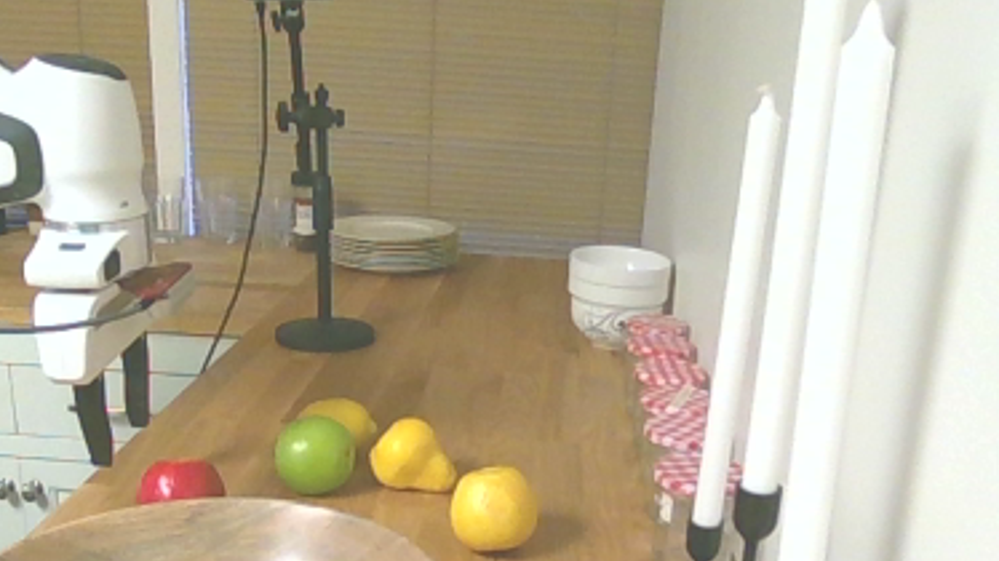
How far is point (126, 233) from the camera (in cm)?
88.6
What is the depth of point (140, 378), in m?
1.005
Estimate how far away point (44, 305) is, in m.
0.844
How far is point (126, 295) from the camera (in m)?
0.947
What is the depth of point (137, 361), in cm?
99.9
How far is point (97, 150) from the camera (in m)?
0.851
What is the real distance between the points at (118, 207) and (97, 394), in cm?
16.2
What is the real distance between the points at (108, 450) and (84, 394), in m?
0.060
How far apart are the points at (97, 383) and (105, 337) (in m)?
0.040
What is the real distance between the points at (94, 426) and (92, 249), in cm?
16.1
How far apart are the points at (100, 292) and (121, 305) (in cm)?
7.1
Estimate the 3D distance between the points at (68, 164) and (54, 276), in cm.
9.3
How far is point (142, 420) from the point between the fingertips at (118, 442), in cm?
4.1
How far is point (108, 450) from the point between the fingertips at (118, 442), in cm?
5.3
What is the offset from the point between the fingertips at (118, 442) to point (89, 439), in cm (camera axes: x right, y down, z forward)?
-0.6, -0.6, -5.7
